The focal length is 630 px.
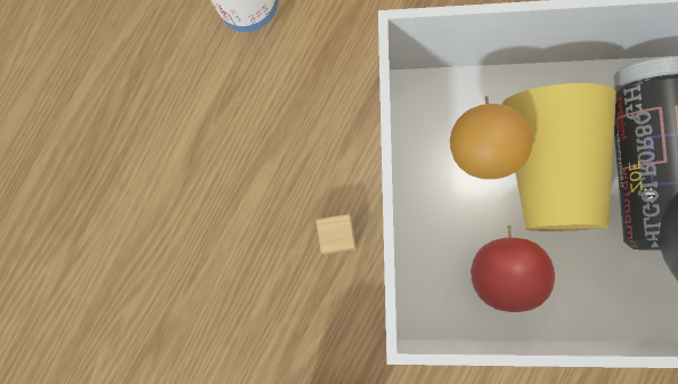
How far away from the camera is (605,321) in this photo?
1.795 feet

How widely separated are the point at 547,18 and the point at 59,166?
463mm

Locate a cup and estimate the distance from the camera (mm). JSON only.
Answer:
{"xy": [566, 156], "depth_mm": 489}

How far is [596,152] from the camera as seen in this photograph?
49.1 centimetres

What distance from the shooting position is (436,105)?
1.918 feet

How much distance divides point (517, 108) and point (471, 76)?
86 mm

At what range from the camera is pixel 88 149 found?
1.994ft

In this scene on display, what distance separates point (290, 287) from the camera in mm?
574

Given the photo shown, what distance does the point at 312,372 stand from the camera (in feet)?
1.843

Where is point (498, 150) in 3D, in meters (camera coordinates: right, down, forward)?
(0.116, -0.030, 0.469)

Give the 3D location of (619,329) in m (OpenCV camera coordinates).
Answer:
(0.234, 0.115, 0.546)

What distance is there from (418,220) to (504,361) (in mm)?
166

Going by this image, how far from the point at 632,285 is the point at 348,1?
0.360 meters

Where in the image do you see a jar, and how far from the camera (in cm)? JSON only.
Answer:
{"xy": [662, 141], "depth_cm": 49.6}

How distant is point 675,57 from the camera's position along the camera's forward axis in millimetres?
504

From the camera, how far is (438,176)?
575mm
